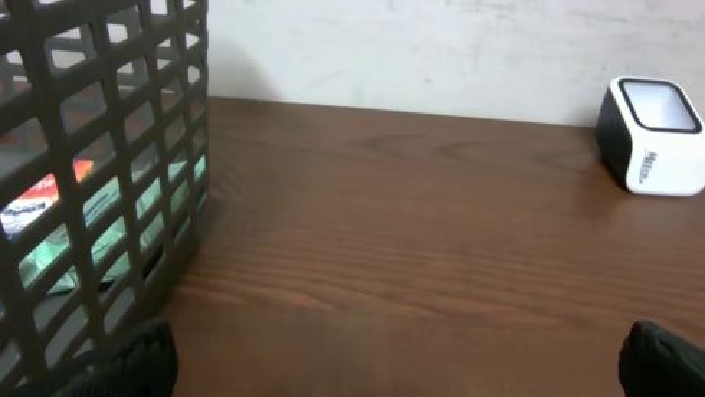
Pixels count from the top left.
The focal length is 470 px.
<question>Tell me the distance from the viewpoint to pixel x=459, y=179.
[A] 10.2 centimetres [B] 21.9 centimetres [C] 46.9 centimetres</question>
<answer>[C] 46.9 centimetres</answer>
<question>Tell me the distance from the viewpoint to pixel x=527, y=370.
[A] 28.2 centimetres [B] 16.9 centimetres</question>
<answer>[A] 28.2 centimetres</answer>
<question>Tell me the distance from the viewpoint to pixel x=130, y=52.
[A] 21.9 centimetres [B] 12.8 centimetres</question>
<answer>[A] 21.9 centimetres</answer>
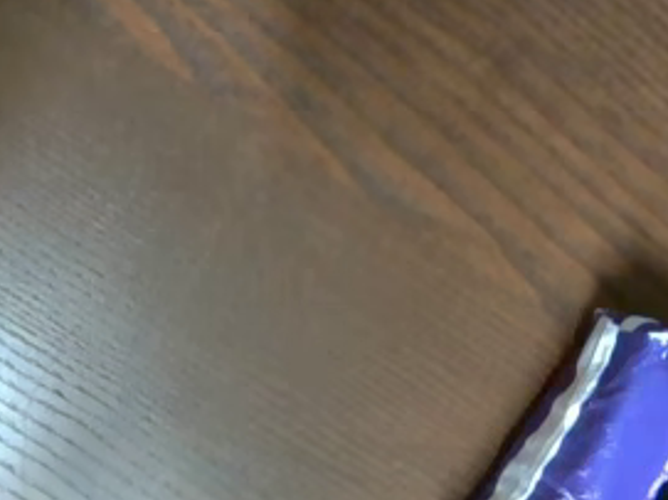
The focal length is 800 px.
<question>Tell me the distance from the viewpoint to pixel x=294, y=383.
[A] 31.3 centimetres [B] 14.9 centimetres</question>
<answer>[A] 31.3 centimetres</answer>
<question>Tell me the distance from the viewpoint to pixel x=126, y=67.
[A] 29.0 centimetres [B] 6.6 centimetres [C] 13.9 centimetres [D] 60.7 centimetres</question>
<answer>[A] 29.0 centimetres</answer>
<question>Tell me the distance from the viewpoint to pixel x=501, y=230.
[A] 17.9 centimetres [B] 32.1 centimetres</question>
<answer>[B] 32.1 centimetres</answer>
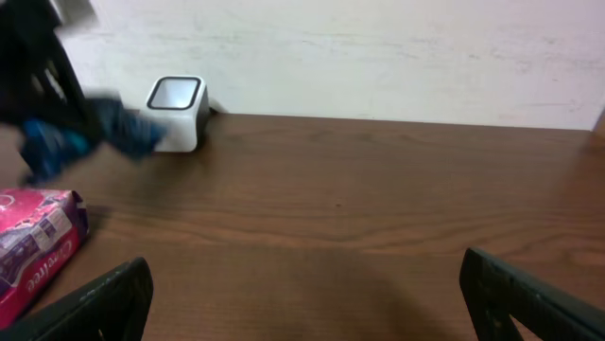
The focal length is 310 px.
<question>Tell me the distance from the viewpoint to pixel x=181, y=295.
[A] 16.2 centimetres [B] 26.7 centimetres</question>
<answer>[B] 26.7 centimetres</answer>
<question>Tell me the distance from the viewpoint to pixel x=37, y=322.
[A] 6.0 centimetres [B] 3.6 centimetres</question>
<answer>[A] 6.0 centimetres</answer>
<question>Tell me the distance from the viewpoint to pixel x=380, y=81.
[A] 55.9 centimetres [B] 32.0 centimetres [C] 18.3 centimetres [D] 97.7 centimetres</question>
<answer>[A] 55.9 centimetres</answer>
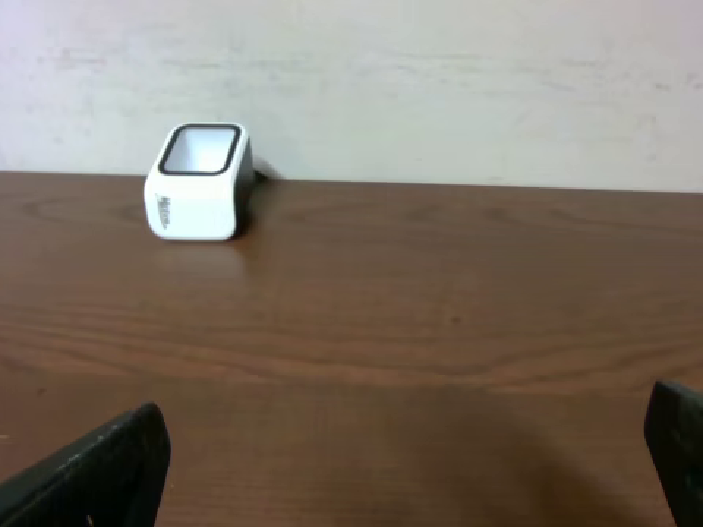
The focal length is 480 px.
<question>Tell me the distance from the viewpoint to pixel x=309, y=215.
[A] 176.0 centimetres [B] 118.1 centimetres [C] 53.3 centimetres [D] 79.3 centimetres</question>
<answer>[C] 53.3 centimetres</answer>
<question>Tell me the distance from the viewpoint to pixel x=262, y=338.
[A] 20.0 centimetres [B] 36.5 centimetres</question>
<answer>[B] 36.5 centimetres</answer>
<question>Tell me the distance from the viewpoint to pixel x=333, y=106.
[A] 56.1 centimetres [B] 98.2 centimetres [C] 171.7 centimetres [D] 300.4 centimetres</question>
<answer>[A] 56.1 centimetres</answer>
